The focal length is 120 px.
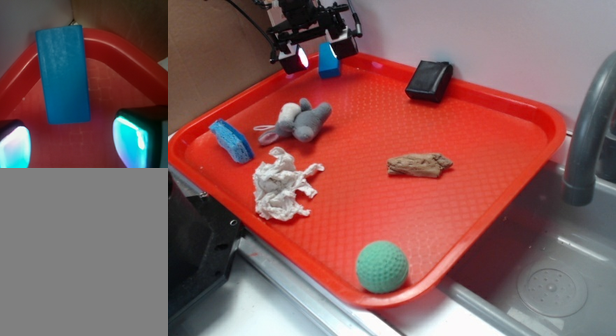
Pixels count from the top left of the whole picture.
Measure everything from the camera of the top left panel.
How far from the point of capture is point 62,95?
74mm

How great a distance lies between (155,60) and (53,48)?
6.5 cm

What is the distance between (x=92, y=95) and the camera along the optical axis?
0.292 feet

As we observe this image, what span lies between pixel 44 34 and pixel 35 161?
0.094 meters

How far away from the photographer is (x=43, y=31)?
0.232 ft

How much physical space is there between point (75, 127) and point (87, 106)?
0.023 metres

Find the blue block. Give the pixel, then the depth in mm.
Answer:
(63, 73), 73 mm

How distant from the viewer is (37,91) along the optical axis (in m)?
0.090

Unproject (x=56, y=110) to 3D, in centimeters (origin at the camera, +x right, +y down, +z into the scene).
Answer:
(-1.8, 1.7, 7.4)

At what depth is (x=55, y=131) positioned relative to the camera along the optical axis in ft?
0.281

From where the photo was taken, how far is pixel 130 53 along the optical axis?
77mm

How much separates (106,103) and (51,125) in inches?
1.78

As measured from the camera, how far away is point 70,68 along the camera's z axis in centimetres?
7.3

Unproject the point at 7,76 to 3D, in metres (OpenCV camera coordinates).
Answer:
(-0.054, -0.005, 0.076)

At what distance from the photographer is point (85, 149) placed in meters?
0.083
